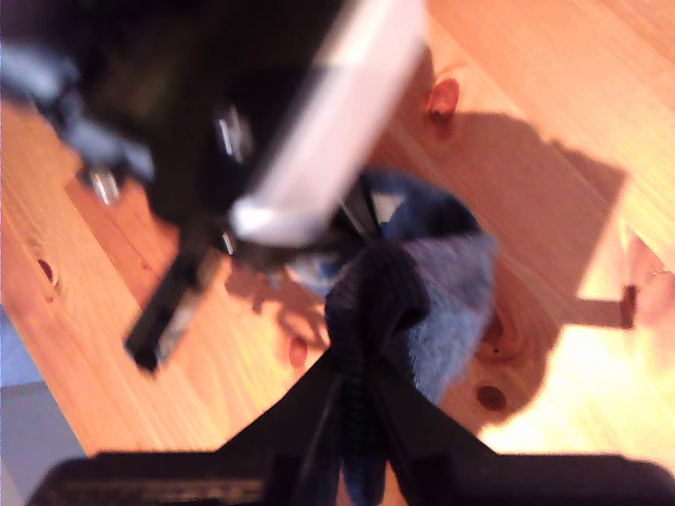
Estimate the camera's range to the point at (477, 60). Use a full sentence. In camera coordinates, the point at (477, 60) has a depth of 243 millimetres.
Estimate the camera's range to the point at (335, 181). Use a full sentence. In camera coordinates, the point at (335, 181) has a depth of 100 millimetres.
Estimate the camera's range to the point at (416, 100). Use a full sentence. In camera coordinates, the point at (416, 100) has a depth of 251 millimetres.
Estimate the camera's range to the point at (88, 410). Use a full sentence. In camera coordinates, the point at (88, 410) has a depth of 300 millimetres.
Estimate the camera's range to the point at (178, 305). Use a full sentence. In camera coordinates, the point at (178, 305) has a depth of 182 millimetres.
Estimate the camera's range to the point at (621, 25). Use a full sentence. In camera coordinates, the point at (621, 25) has a depth of 225 millimetres.
